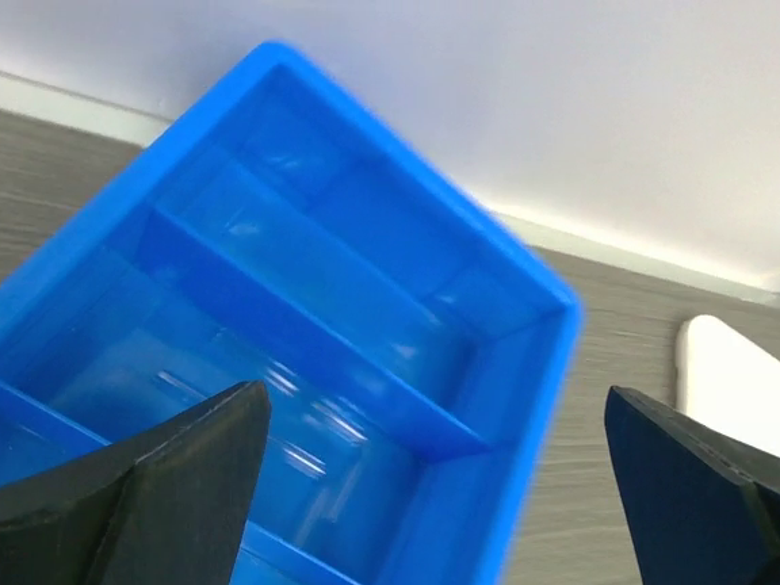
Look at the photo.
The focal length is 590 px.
[request] The gripper tips — how far from the blue bin at (275, 257) (centimetres)? Roughly is fine. Tell me briefly.
[reply] Roughly 19 centimetres.
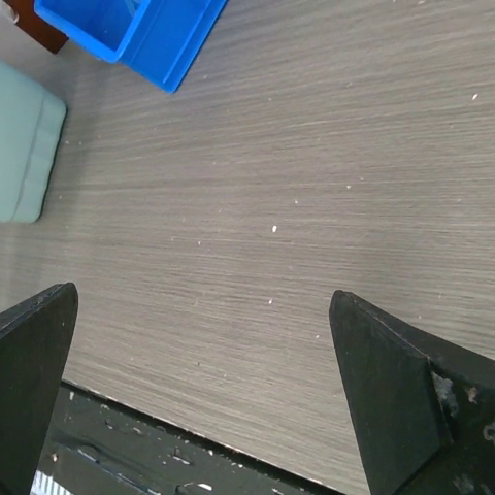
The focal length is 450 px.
[request] The gripper tips — how far from the blue bin at (150, 33) (centimetres)? Roughly is fine. Tell me briefly.
[reply] Roughly 35 centimetres.
